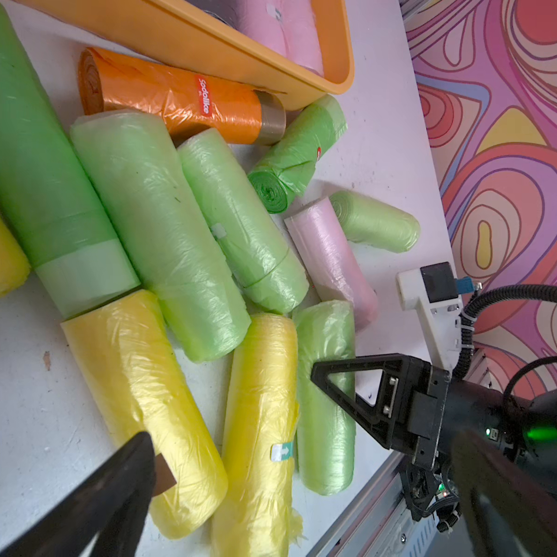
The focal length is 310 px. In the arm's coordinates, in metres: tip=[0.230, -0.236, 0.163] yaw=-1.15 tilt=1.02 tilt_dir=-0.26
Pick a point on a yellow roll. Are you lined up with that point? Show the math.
Yellow roll: pixel (152, 396)
Where the gripper would land if lowered straight down: (157, 411)
Gap right in the image: about -0.003 m
Gap up in the image: about 0.007 m
Image right, in the arm's axes = (cos(yaw), sin(yaw)) = (cos(-1.15), sin(-1.15)) = (0.408, -0.913)
Image up, in the arm's axes = (-sin(yaw), cos(yaw)) = (0.913, 0.408)
Move = gap right * image right + gap up * image up = -0.003 * (0.408, -0.913) + 0.007 * (0.913, 0.408) = (0.005, 0.006) m
New position = tip + move = (0.230, -0.236) + (0.005, 0.006) = (0.235, -0.230) m
Distance to move = sqrt(0.005^2 + 0.006^2) = 0.008 m
Lined up (within 0.02 m)? 0.008 < 0.02, so yes
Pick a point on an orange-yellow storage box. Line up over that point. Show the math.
Orange-yellow storage box: pixel (190, 43)
Where the gripper would land if lowered straight down: (157, 411)
Gap right in the image: about -0.007 m, after correcting for the viewing angle (in raw pixels, the point is right of the landing spot)
Gap up in the image: about 0.218 m
Image right, in the arm's axes = (cos(yaw), sin(yaw)) = (cos(-1.15), sin(-1.15)) = (0.408, -0.913)
Image up, in the arm's axes = (-sin(yaw), cos(yaw)) = (0.913, 0.408)
Move = gap right * image right + gap up * image up = -0.007 * (0.408, -0.913) + 0.218 * (0.913, 0.408) = (0.196, 0.095) m
New position = tip + move = (0.230, -0.236) + (0.196, 0.095) = (0.426, -0.141) m
Distance to move = sqrt(0.196^2 + 0.095^2) = 0.218 m
Lined up to begin with (within 0.02 m)? 0.218 >= 0.02, so no
